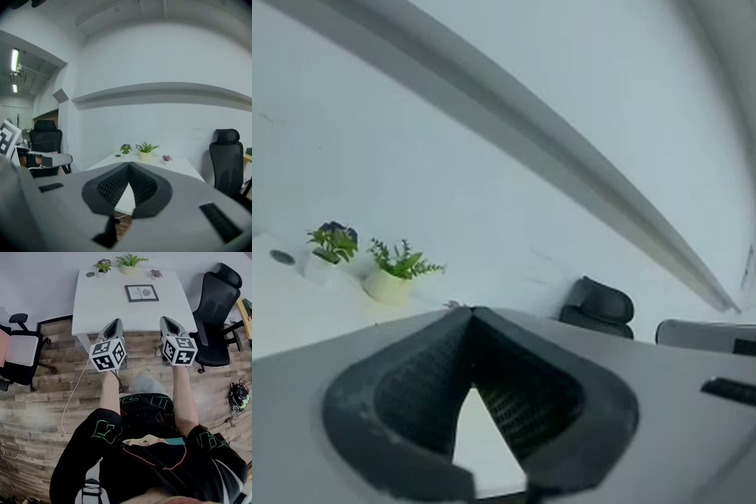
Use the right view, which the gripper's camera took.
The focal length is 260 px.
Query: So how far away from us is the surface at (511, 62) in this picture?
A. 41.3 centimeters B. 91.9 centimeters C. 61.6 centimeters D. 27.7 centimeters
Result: C
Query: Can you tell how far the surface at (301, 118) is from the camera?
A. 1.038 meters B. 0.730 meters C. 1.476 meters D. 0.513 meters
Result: D
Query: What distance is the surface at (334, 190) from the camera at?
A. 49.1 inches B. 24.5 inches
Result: B
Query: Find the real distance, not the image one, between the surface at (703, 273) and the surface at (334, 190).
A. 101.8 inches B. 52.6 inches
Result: A
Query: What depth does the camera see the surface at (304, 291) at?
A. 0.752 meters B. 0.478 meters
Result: B
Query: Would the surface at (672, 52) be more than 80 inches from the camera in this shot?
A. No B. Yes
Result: A
